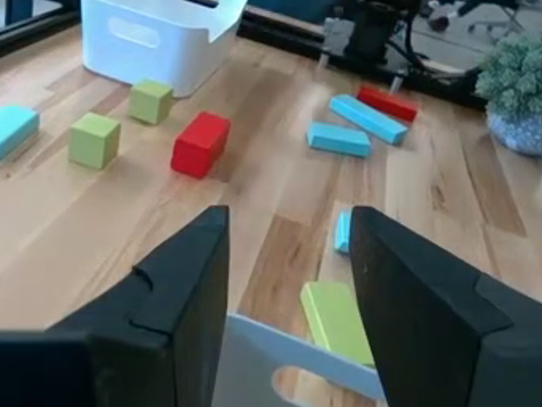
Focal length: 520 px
### how wide the yellow-green cube at pixel (x=94, y=139) is? Roughly is fine.
4 centimetres

### How far away from the viewer does the yellow-green cube at pixel (x=94, y=139) sit? Roughly is fine.
38 centimetres

